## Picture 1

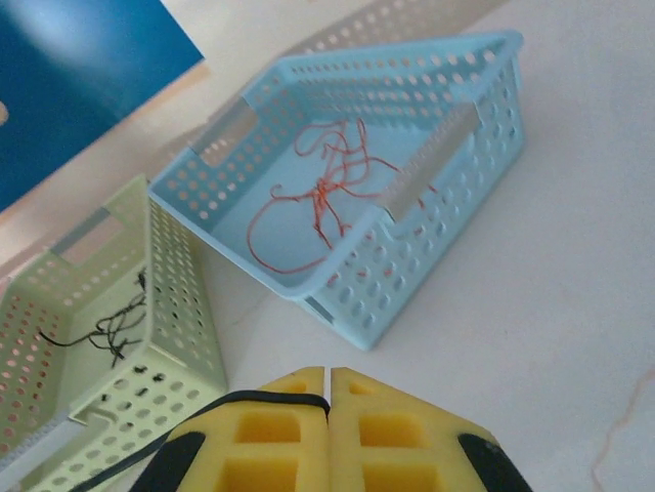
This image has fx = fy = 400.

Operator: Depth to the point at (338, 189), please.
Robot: approximately 36.8 centimetres
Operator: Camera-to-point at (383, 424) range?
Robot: approximately 7.2 centimetres
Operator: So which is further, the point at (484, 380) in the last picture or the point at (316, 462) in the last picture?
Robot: the point at (484, 380) in the last picture
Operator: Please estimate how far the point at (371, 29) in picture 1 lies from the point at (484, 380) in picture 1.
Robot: approximately 40.6 centimetres
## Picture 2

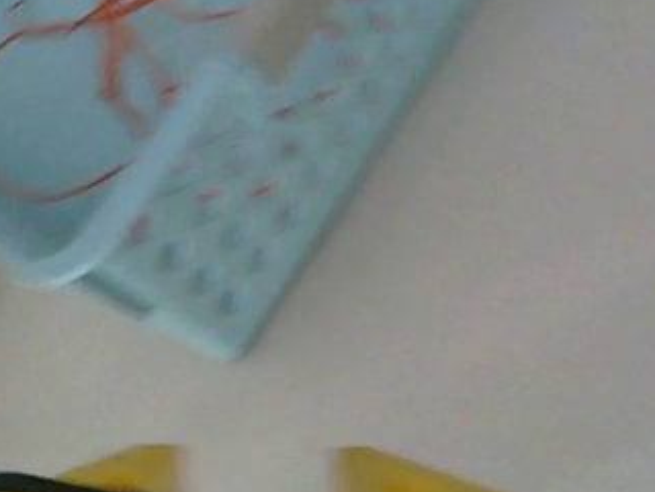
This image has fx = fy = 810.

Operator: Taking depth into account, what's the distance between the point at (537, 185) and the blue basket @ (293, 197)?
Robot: approximately 6.6 centimetres
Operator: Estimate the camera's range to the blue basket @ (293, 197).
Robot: approximately 22.1 centimetres
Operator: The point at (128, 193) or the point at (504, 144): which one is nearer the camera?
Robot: the point at (128, 193)
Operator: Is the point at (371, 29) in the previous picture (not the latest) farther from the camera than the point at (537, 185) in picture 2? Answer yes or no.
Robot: yes
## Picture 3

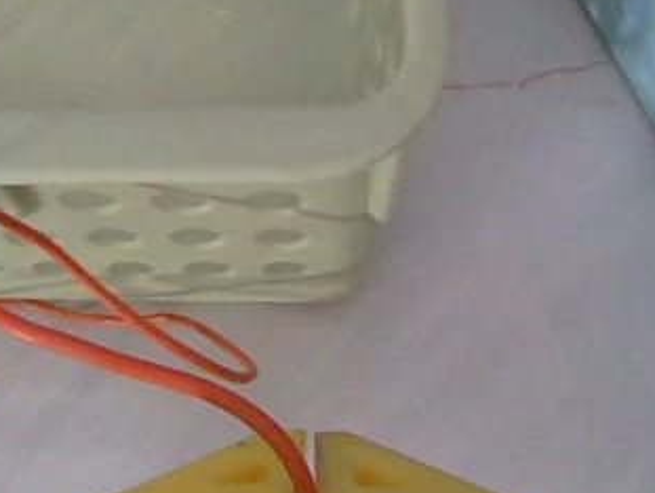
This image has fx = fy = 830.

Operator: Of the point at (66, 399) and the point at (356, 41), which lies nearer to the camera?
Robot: the point at (66, 399)
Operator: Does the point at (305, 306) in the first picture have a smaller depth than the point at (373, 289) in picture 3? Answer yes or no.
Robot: no
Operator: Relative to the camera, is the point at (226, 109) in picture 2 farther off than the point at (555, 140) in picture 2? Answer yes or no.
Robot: no
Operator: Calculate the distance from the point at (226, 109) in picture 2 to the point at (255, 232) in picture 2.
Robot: approximately 4.2 centimetres
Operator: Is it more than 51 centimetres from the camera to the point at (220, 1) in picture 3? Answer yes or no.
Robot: no
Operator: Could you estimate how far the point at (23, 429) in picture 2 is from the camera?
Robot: approximately 25.7 centimetres
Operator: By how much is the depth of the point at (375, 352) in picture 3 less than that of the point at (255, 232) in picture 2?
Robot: 4.0 centimetres
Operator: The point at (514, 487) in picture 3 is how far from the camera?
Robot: approximately 16.3 centimetres
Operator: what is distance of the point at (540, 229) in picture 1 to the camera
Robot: approximately 24.0 centimetres
